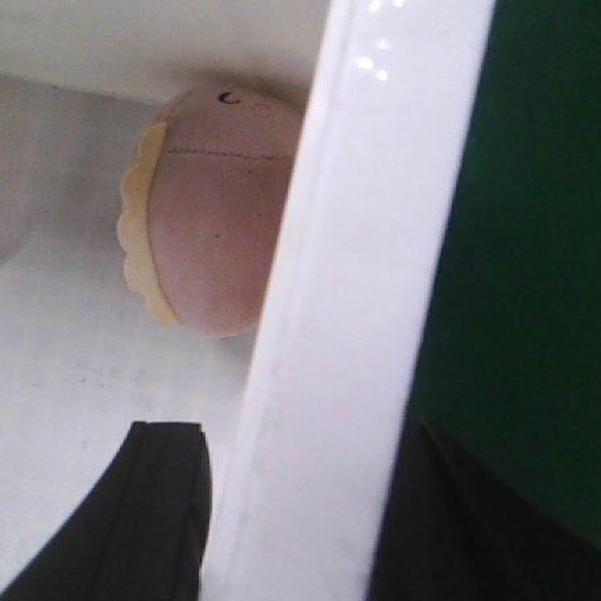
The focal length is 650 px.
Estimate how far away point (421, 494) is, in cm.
9.1
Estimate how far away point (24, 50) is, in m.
0.253
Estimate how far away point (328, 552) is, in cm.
7.8
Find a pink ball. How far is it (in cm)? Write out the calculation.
Position in the image: (203, 190)
Edge pixels: (175, 322), (226, 87)
Size in pixels = √((226 - 175)² + (322 - 87)²) = 240 px
True size ≈ 8.4 cm
Distance from the camera = focal length × true size / size in pixels = 650 × 8.4 / 240 = 22.8 cm
